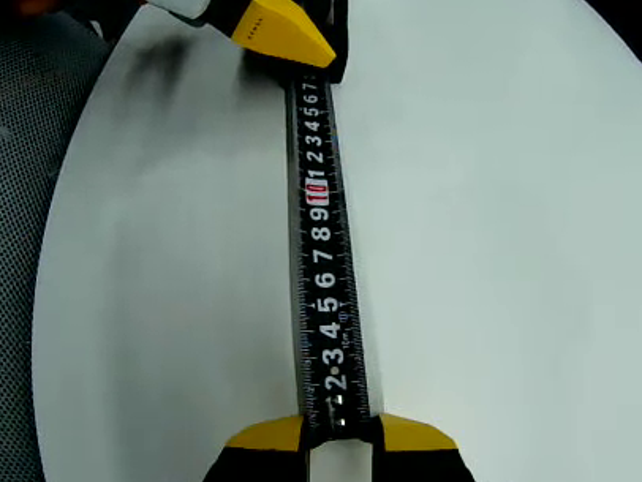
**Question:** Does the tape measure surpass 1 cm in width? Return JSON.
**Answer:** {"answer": true}

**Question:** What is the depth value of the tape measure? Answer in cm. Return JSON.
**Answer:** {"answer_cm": 11.9}

